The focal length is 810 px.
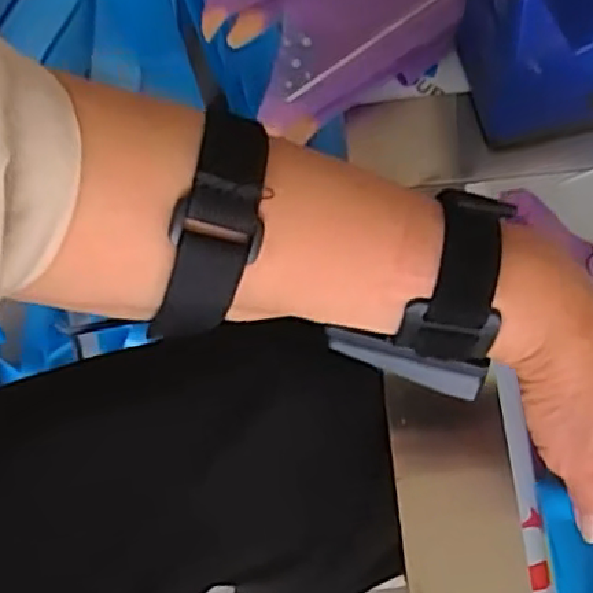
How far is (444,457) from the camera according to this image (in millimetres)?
474

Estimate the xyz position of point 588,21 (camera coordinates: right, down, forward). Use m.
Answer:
(0.141, -0.132, 0.391)

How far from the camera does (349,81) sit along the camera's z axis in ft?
1.491

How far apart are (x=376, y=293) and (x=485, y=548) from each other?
1.615 ft

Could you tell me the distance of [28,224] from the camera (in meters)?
0.245

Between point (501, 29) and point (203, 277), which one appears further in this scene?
point (501, 29)

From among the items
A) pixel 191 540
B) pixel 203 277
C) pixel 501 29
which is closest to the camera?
pixel 203 277

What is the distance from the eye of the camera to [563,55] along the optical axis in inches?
15.43

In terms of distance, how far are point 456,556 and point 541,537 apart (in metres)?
0.368

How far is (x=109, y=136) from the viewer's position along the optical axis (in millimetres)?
251

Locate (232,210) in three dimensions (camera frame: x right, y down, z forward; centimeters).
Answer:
(-1.9, -2.6, 25.9)

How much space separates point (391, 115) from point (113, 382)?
22.6cm

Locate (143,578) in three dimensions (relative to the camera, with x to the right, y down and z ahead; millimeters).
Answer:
(-64, 120, 346)

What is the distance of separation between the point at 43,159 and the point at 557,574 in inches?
10.57

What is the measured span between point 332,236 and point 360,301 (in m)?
0.028

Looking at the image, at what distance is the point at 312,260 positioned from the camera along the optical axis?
270mm

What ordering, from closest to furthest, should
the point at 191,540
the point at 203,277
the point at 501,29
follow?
the point at 203,277, the point at 191,540, the point at 501,29

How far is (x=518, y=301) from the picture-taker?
284mm

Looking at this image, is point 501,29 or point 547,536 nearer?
point 547,536

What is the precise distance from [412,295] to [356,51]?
21.4cm

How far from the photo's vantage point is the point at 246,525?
0.354 m

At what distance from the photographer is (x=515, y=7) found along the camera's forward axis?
37.5 cm
